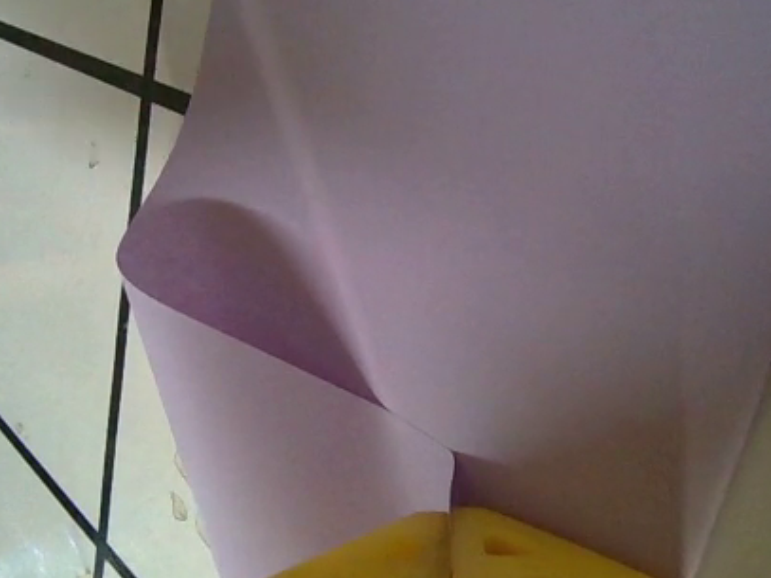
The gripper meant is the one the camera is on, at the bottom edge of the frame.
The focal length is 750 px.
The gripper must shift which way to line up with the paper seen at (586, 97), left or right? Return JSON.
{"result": "right"}
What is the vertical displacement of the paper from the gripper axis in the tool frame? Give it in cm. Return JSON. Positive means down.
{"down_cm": -5.4}
